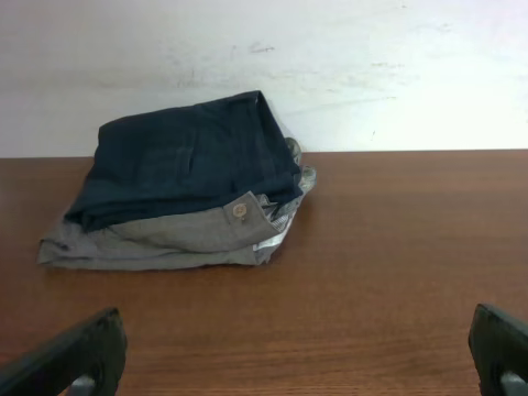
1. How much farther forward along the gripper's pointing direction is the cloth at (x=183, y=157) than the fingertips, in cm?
34.6
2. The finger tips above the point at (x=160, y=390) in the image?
yes
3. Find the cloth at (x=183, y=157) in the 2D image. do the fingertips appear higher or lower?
lower
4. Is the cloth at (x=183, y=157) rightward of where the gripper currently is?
no
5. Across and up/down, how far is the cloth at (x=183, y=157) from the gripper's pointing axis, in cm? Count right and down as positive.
[-14.5, 7.6]
